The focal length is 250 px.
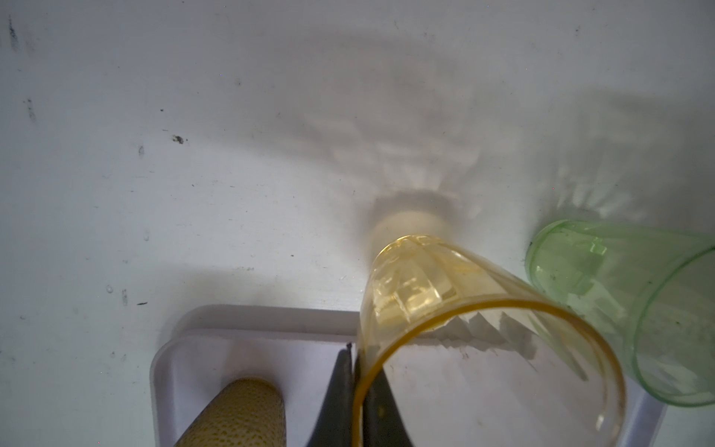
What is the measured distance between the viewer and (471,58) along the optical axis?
0.150 metres

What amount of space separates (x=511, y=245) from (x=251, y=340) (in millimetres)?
192

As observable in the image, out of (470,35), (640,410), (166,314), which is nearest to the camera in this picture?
(470,35)

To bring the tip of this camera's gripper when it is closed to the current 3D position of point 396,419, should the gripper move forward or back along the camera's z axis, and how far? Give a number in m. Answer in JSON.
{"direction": "back", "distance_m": 0.030}

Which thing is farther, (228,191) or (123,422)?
(123,422)

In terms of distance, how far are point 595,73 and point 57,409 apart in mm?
427

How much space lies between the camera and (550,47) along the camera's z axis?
0.494 feet

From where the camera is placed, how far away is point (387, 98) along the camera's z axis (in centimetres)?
15.3

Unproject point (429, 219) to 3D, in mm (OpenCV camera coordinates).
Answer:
(50, 1, 169)

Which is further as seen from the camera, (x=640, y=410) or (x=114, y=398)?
(x=640, y=410)

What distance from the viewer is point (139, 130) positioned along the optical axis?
15.0 cm

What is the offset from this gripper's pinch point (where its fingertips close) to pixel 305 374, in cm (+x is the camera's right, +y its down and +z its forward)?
(-3.6, 5.7, 9.1)

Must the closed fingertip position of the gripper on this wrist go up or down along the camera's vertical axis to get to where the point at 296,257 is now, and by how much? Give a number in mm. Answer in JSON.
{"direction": "up", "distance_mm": 26}

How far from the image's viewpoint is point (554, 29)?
5.85 inches

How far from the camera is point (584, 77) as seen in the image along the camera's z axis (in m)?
0.155

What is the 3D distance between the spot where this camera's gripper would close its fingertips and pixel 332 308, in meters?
0.085

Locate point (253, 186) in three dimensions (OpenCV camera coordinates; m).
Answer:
(-0.065, -0.019, 0.158)

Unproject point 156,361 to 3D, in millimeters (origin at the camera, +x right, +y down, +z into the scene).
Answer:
(-132, 89, 166)

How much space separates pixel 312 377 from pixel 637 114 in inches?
10.80

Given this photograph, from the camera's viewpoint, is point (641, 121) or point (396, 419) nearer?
point (396, 419)

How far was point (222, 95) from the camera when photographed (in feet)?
0.485

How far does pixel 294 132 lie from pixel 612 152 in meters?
0.207

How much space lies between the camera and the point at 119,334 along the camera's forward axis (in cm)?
17.5

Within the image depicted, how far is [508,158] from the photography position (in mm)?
163

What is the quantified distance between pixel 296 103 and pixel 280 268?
0.099 metres

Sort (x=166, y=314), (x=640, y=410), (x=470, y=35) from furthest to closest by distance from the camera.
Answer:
(x=640, y=410)
(x=166, y=314)
(x=470, y=35)

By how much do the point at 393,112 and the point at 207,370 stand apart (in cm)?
21.0
